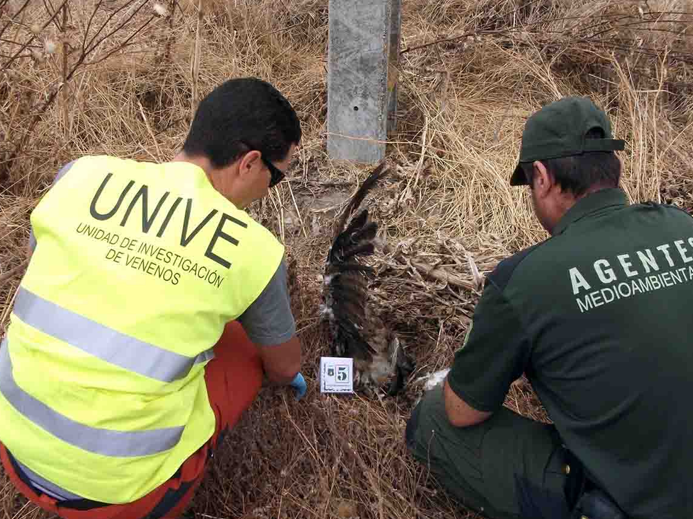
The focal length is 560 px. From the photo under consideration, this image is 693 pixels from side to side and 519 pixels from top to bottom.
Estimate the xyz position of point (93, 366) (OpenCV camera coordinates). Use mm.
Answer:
(-615, 262, 1371)

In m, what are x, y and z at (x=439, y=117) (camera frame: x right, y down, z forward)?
(0.65, -0.99, 3.93)

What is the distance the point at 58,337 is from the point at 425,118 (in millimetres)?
3038

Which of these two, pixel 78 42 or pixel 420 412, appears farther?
pixel 78 42

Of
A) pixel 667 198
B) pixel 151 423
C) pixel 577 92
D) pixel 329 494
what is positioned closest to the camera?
pixel 151 423

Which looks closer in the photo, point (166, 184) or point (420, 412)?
point (166, 184)

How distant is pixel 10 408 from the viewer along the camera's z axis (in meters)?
1.49

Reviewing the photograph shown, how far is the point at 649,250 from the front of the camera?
1.50 m

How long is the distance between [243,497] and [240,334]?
1.99 ft

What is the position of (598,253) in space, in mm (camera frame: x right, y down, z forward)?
(671, -17, 1483)

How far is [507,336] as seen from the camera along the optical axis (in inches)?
62.4

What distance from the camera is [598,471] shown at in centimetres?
155

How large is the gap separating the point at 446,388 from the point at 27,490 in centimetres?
129

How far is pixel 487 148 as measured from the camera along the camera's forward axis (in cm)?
382

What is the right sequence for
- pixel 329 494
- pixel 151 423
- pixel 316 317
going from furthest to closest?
1. pixel 316 317
2. pixel 329 494
3. pixel 151 423

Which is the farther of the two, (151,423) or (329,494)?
(329,494)

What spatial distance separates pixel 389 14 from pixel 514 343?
2439 millimetres

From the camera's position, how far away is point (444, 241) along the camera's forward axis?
120 inches

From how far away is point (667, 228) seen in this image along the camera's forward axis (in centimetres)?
156

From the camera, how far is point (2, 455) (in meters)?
1.62

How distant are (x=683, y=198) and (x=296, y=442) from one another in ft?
9.28

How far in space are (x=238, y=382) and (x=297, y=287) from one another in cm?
84

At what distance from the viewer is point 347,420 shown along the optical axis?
2328 mm
